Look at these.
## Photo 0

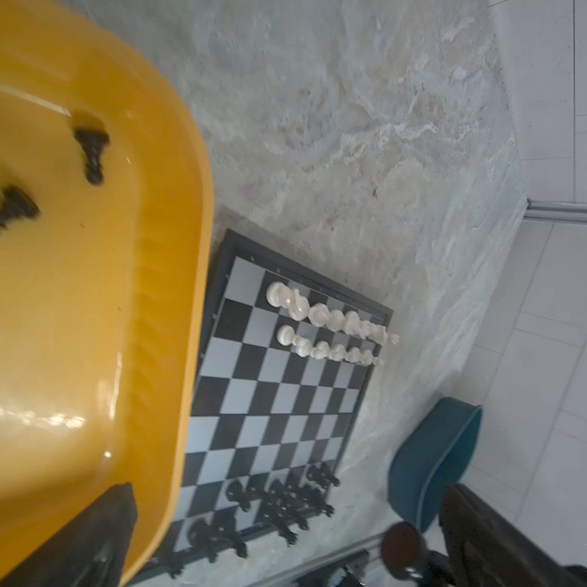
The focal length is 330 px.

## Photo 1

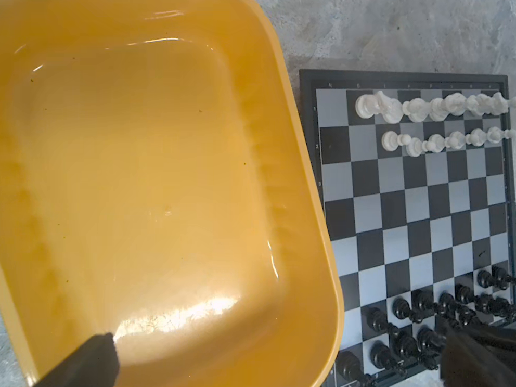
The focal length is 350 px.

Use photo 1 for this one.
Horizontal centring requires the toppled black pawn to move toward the left.
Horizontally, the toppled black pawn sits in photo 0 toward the left.
